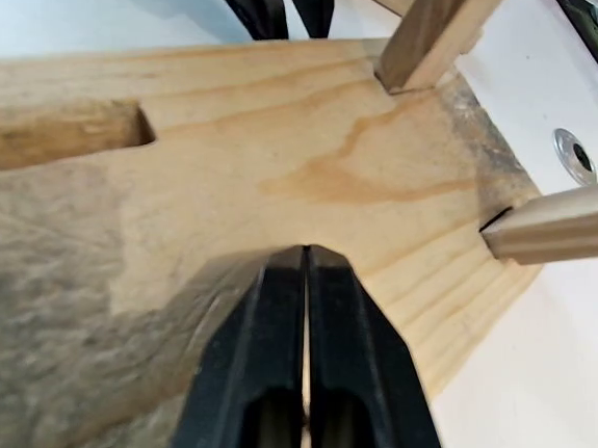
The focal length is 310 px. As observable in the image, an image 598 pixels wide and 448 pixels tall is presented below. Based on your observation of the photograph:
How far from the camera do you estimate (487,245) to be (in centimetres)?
14.9

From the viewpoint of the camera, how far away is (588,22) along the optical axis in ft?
1.543

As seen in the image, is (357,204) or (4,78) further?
(357,204)

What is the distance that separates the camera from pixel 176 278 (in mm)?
85

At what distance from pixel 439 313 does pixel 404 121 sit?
91 mm

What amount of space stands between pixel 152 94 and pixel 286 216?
5.8 cm

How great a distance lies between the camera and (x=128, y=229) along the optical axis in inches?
3.34

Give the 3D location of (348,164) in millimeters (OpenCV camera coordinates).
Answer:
(20, -24, 130)

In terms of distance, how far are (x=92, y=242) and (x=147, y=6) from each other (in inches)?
5.19

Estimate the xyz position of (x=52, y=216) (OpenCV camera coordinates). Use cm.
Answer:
(-6.2, -0.2, 7.9)

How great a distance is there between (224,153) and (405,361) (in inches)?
3.25

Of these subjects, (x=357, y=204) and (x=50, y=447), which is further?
(x=357, y=204)

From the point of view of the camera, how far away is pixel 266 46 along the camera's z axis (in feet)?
0.441

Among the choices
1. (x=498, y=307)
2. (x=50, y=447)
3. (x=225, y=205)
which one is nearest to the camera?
(x=50, y=447)

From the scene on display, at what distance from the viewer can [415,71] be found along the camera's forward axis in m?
0.151

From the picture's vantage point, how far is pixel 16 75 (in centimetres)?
8.7

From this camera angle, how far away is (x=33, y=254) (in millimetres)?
76

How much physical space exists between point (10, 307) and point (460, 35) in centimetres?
18.7

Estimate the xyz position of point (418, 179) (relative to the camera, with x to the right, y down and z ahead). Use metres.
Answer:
(0.053, -0.020, 0.143)

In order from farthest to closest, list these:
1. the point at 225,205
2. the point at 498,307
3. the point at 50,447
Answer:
1. the point at 498,307
2. the point at 225,205
3. the point at 50,447

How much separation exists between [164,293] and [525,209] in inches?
6.34

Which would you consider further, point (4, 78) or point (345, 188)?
point (345, 188)

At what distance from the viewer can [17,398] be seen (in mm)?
68
